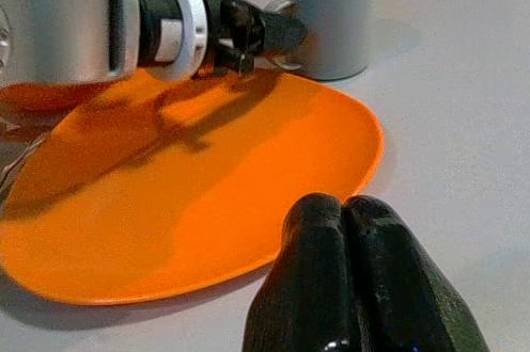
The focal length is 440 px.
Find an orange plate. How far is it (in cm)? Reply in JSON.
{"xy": [189, 193], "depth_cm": 26.2}
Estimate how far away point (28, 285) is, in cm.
20.5
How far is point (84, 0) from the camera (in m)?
0.192
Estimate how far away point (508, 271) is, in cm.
21.1
